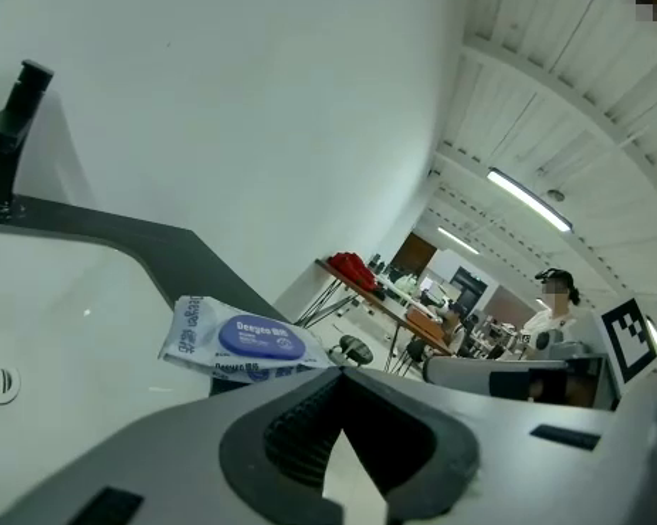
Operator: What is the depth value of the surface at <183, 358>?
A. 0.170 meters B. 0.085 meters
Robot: A. 0.170 meters
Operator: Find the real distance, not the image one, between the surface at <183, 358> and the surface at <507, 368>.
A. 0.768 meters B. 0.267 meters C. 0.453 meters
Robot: B. 0.267 meters
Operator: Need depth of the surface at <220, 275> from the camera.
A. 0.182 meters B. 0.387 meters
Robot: B. 0.387 meters
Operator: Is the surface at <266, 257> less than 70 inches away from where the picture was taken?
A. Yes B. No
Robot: A. Yes
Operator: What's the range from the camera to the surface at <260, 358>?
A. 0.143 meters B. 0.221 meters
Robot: B. 0.221 meters
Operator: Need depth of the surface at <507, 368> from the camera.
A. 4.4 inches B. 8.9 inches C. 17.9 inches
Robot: A. 4.4 inches
